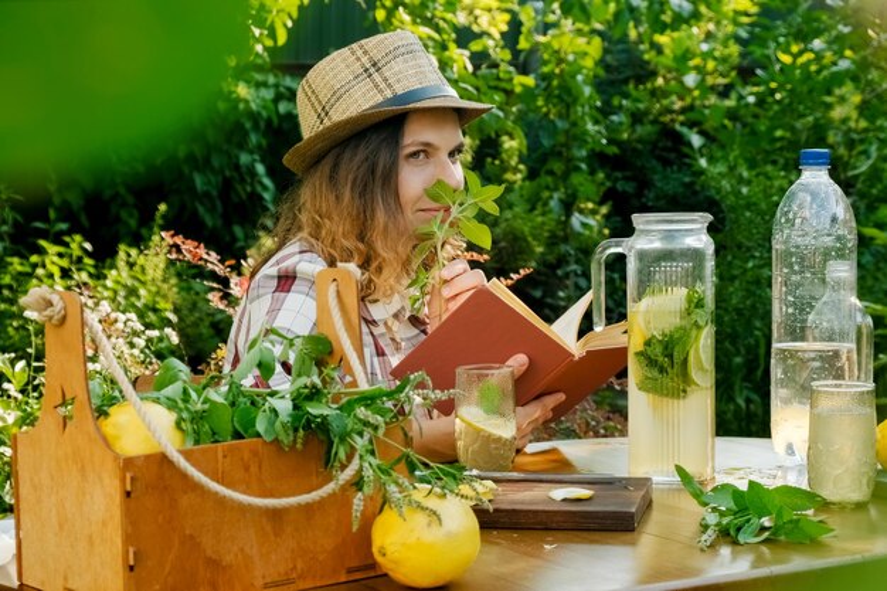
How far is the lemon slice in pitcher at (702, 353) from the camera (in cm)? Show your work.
Opposite edges: (703, 328), (702, 387)
Real size ≈ 5.7 cm
Size in pixels = √((703 − 702)² + (387 − 328)²) = 59 px
Focal length ≈ 2200 px
Depth = focal length × real size / size in pixels = 2200 × 5.7 / 59 = 212.5 cm
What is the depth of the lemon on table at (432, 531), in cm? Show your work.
Opposite edges: (371, 537), (480, 537)
Real size ≈ 8.6 cm
Size in pixels = 480 − 371 = 109 px
Depth = focal length × real size / size in pixels = 2200 × 8.6 / 109 = 173.6 cm
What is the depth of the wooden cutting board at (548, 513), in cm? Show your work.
Opposite edges: (474, 507), (647, 512)
Real size ≈ 15.1 cm
Size in pixels = √((647 − 474)² + (512 − 507)²) = 173 px
Depth = focal length × real size / size in pixels = 2200 × 15.1 / 173 = 192.0 cm
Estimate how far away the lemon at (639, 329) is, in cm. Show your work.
Opposite edges: (635, 310), (636, 352)
Real size ≈ 4.0 cm
Size in pixels = √((636 − 635)² + (352 − 310)²) = 42 px
Depth = focal length × real size / size in pixels = 2200 × 4.0 / 42 = 209.5 cm
